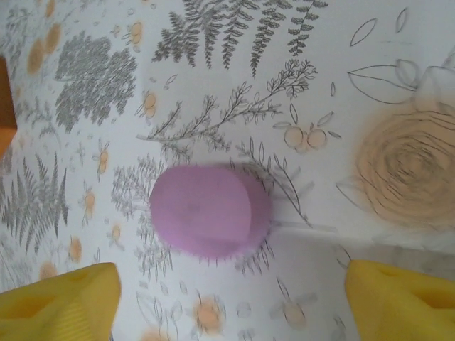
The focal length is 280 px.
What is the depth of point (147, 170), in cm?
18.0
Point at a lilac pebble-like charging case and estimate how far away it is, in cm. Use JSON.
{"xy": [210, 211], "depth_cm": 11.5}
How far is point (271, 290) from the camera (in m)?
0.13
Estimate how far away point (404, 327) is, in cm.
6.5
